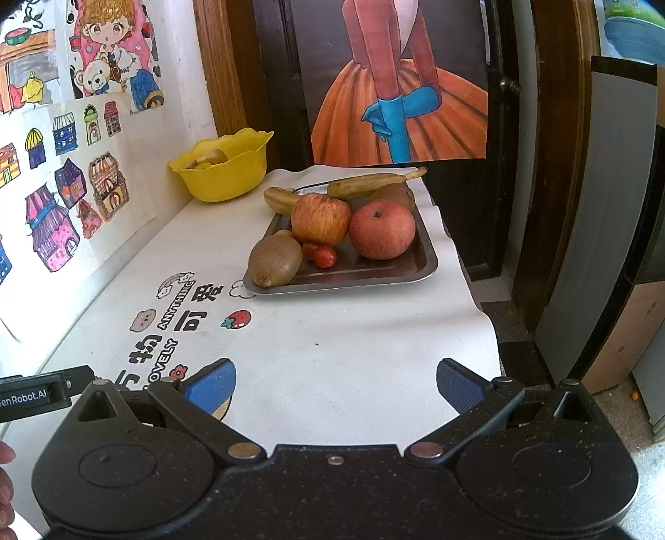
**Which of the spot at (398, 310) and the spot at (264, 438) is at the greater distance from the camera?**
The spot at (398, 310).

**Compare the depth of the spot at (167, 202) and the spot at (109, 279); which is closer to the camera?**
The spot at (109, 279) is closest.

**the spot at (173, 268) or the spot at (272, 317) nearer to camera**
The spot at (272, 317) is in front.

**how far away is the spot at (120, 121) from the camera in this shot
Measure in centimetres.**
Around 39 centimetres.

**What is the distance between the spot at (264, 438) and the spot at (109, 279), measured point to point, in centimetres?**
Around 39 centimetres, point to point.

